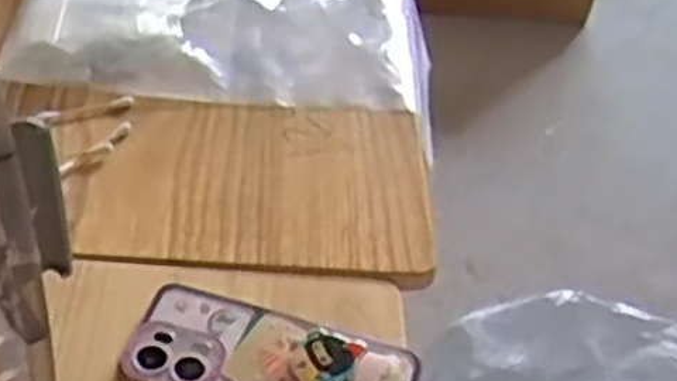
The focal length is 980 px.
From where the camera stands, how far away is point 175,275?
2.036 feet

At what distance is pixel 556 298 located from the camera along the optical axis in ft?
3.42

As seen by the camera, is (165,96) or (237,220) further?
(165,96)

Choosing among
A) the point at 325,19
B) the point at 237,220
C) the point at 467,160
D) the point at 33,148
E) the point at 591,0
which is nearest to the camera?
the point at 33,148

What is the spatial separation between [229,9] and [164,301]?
351 millimetres

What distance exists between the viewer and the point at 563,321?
1.03 m

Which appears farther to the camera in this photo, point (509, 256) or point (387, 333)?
point (509, 256)

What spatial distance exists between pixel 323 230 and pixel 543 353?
434mm

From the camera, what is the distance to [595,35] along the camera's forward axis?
2059 mm

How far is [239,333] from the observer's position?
58.0 centimetres

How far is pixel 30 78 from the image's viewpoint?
2.456ft

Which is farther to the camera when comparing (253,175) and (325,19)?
(325,19)

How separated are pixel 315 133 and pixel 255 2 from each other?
0.17 meters

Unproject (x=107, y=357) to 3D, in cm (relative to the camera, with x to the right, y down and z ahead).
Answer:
(-13.3, 9.7, 56.0)

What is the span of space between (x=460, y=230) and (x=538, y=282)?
146 millimetres

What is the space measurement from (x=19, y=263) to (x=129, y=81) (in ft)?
1.10

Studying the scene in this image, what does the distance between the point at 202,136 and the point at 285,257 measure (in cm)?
13.6

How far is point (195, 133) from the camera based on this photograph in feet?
2.39

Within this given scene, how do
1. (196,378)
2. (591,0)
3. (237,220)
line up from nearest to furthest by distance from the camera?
1. (196,378)
2. (237,220)
3. (591,0)

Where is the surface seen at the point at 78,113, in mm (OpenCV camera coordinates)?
(-198, -59, 736)

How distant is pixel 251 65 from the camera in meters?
0.81

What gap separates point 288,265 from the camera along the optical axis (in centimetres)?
63.6

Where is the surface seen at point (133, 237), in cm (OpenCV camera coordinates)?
(-13.5, 3.1, 64.2)
